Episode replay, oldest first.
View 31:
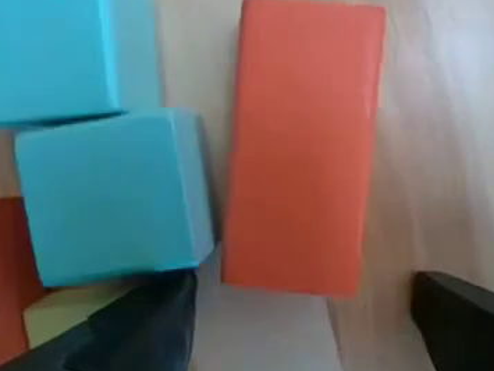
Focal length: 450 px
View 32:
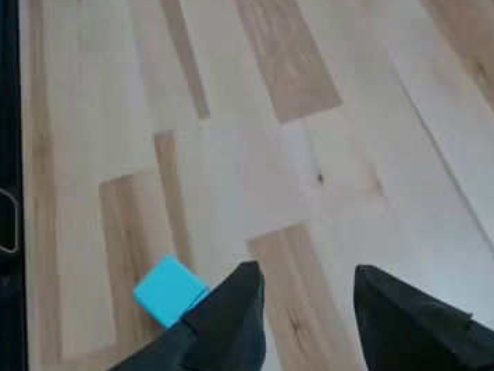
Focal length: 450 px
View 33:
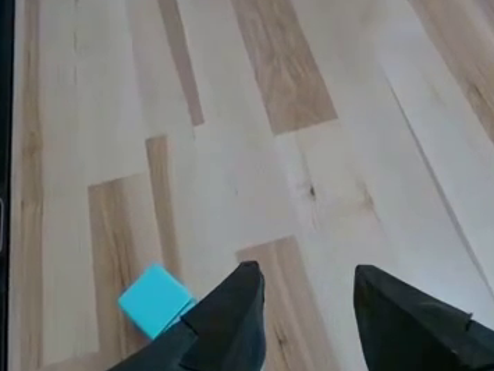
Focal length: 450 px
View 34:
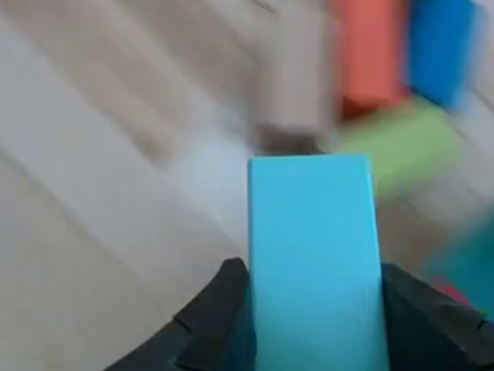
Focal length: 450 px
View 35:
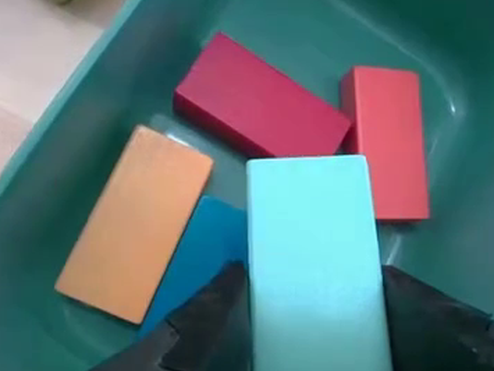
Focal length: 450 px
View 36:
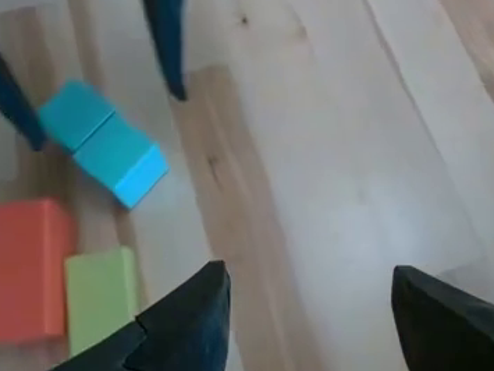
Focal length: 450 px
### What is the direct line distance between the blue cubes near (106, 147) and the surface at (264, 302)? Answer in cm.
~10.6 centimeters

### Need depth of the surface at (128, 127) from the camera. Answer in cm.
~22.1 centimeters

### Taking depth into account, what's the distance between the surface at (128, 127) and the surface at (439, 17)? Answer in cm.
~20.0 centimeters

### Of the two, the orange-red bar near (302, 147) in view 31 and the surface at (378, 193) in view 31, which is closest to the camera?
the orange-red bar near (302, 147) in view 31

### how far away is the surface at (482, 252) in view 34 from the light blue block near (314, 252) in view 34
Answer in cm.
~17.4 centimeters

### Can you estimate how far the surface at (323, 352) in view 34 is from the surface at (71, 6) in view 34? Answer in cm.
~21.8 centimeters

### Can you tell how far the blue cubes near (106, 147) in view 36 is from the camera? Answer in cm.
~21.8 centimeters

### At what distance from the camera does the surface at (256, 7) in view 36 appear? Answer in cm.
~28.4 centimeters

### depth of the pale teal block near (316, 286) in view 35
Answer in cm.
~9.3 centimeters

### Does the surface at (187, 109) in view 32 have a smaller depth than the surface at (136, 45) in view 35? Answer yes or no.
no

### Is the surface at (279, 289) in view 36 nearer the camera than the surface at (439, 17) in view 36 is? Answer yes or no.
yes

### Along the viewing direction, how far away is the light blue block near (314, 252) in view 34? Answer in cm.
~9.6 centimeters

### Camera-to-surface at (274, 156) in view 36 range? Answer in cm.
~24.6 centimeters

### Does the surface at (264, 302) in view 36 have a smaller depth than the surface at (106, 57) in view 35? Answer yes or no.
no

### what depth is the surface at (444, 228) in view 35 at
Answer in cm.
~17.4 centimeters

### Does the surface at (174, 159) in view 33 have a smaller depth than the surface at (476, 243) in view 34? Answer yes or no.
no

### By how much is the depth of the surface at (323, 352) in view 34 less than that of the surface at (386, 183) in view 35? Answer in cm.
7.7 centimeters

